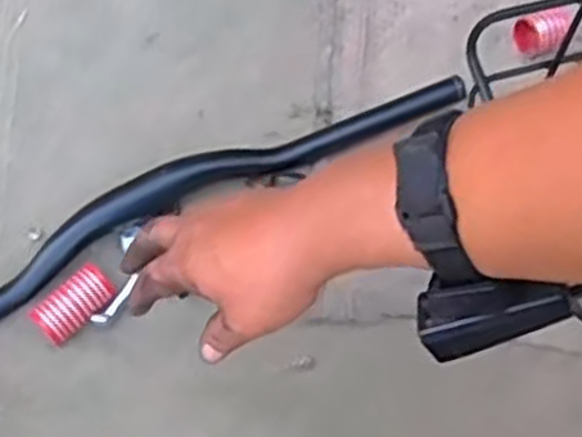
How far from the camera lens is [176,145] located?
2.327 ft

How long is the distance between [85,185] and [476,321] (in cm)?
38.1

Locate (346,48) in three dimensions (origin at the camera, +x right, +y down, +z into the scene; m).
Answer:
(0.044, -0.141, 0.747)

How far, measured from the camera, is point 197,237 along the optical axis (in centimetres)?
48.4

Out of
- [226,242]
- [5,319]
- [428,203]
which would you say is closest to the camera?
[428,203]

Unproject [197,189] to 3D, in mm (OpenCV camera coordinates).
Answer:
(-73, -22, 673)

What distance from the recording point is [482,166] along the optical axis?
359mm

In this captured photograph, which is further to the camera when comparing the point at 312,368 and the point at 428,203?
the point at 312,368

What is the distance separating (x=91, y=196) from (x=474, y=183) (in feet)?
1.32

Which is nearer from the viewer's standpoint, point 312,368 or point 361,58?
point 312,368

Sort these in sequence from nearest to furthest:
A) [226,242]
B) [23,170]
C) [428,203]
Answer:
[428,203]
[226,242]
[23,170]

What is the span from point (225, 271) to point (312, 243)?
2.43 inches

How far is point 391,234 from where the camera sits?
1.302 feet

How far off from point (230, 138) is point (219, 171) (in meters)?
0.05

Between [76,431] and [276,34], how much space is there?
36.6cm

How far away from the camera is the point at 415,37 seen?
2.481ft

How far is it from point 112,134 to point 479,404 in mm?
364

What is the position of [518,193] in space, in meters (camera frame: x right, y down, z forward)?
(0.089, -0.009, 0.356)

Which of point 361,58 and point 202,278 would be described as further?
point 361,58

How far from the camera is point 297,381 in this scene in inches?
26.21

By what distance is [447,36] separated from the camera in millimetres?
753

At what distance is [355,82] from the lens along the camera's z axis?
0.74 meters

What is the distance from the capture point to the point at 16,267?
0.66m
